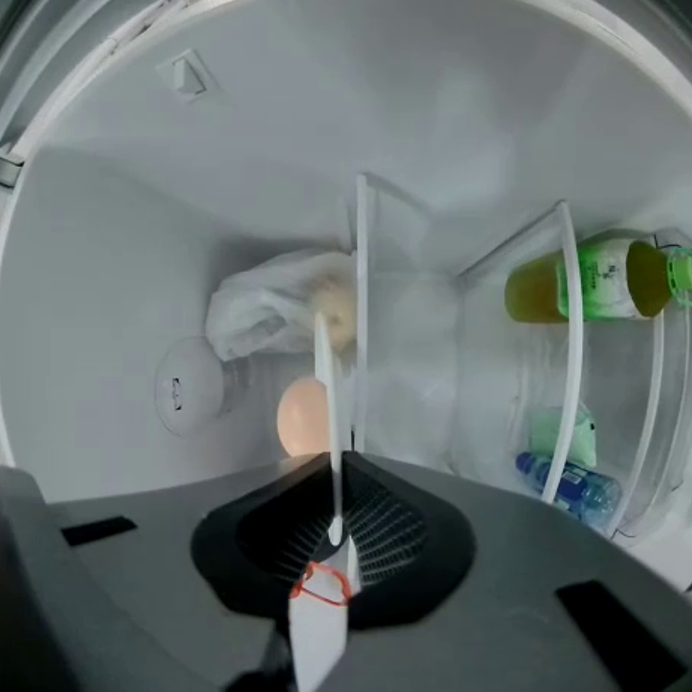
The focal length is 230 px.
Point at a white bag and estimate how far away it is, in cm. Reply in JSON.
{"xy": [264, 308], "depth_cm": 26.8}
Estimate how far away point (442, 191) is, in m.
0.17
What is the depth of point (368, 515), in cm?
8.2
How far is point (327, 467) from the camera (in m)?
0.10
